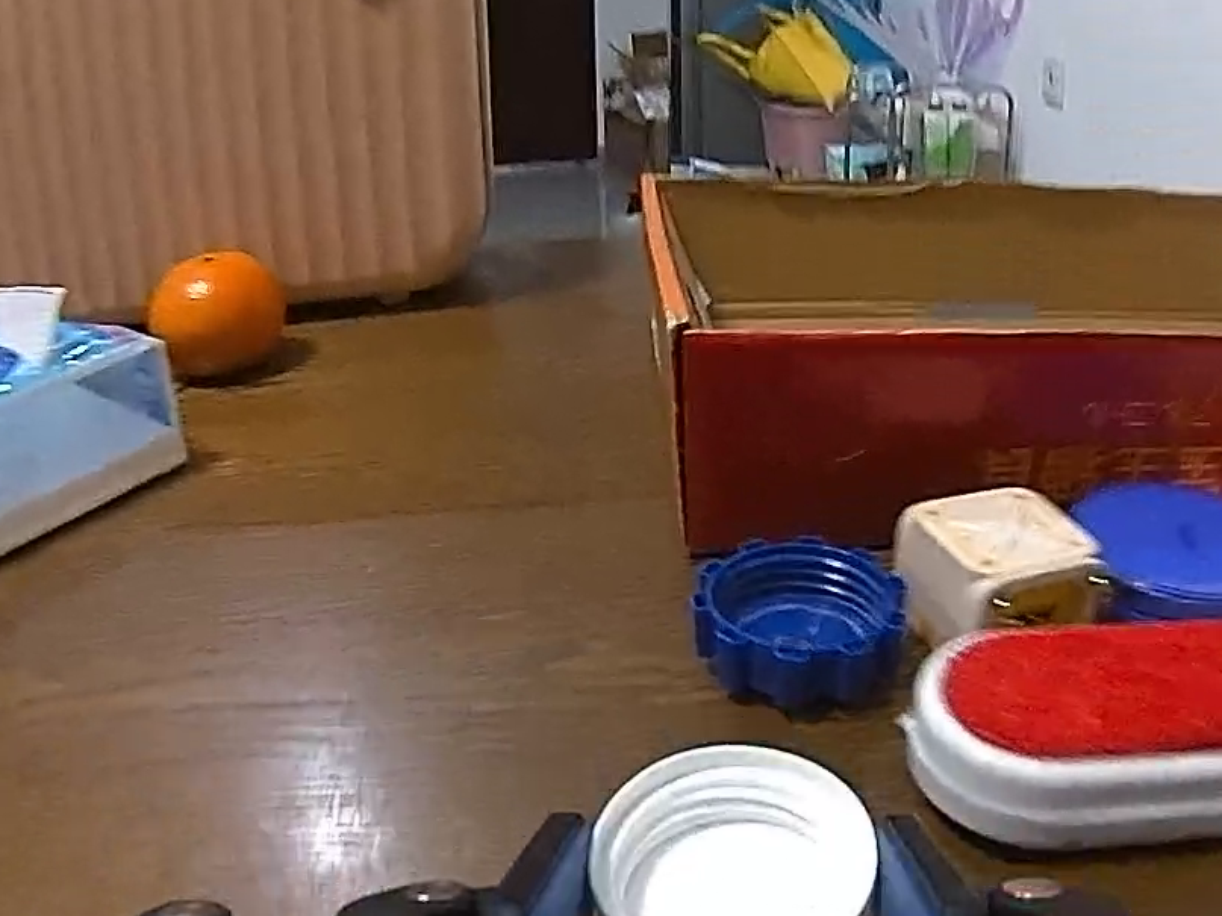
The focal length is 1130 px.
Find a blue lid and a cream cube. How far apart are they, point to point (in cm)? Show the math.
Blue lid: at (798, 615), depth ≈ 29.2 cm
Cream cube: at (995, 547), depth ≈ 28.3 cm
Difference across the image ≈ 5.3 cm
Depth difference = 29.2 − 28.3 = 0.9 cm
Straight-line distance = √(difference across the image² + depth difference²) = √(5.3² + 0.9²) = 5.4 cm
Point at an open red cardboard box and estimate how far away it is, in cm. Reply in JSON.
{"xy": [1094, 403], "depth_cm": 32.6}
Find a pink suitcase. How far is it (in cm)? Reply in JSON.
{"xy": [208, 77], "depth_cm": 46.6}
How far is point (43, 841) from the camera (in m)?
0.226
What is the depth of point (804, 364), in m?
0.312
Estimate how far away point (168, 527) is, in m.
0.355
